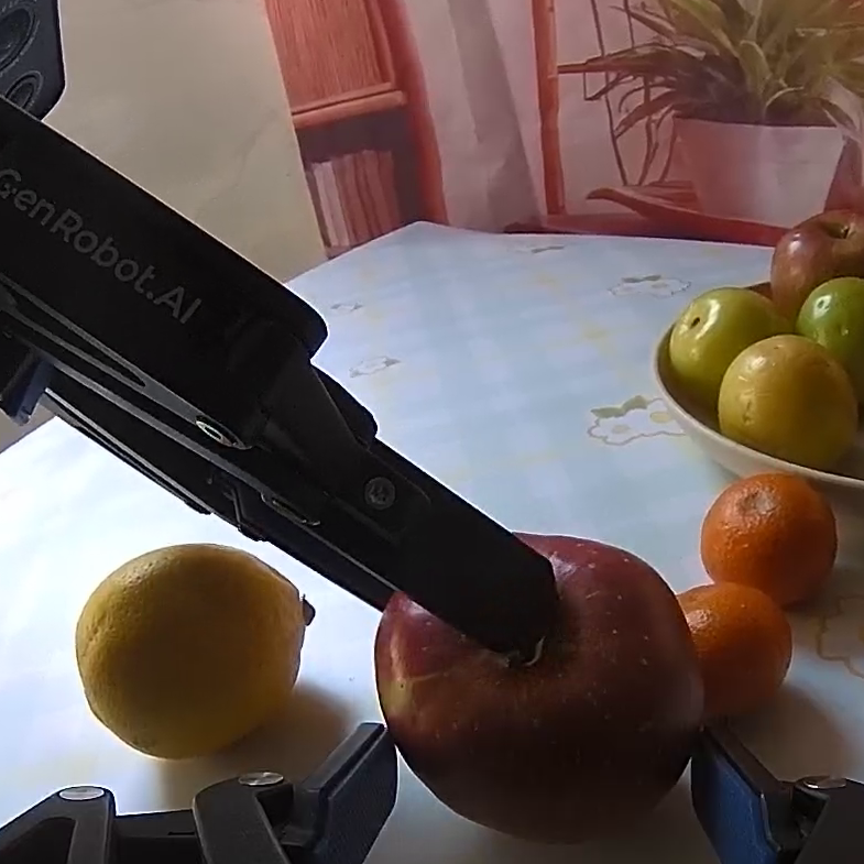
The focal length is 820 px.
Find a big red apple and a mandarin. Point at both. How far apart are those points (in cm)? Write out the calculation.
Big red apple: pixel (567, 746), depth ~ 12.3 cm
Mandarin: pixel (768, 533), depth ~ 20.6 cm
Difference in the image plane ~ 6.4 cm
Depth difference = 20.6 - 12.3 = 8.3 cm
Straight-line distance = sqrt(difference in the image plane**2 + depth difference**2) = sqrt(6.4**2 + 8.3**2) = 10.5 cm
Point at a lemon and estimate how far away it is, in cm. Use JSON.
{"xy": [187, 643], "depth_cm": 18.2}
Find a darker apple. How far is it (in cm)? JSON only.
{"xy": [835, 245], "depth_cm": 30.2}
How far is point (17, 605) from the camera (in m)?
0.28
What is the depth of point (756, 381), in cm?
24.5
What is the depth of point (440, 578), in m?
0.13
